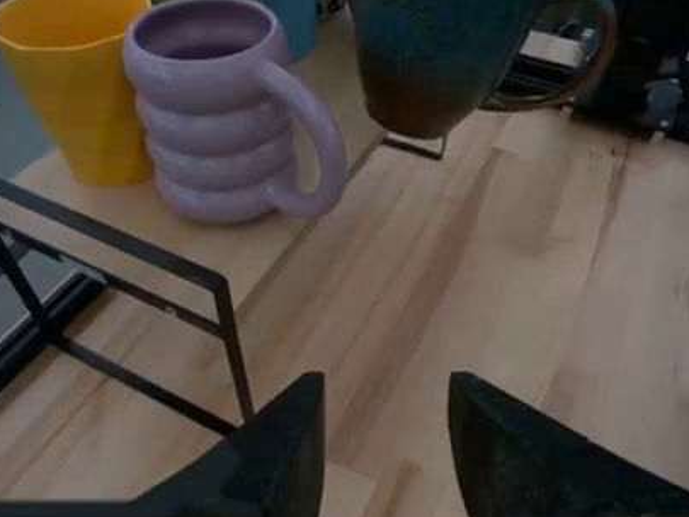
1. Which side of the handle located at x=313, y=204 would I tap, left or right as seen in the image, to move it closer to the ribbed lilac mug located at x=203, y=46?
right
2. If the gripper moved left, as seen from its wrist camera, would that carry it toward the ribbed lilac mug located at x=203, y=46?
yes
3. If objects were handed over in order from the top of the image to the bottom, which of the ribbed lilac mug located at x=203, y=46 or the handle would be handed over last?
the handle
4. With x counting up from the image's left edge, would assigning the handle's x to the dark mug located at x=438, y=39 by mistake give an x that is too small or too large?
too small
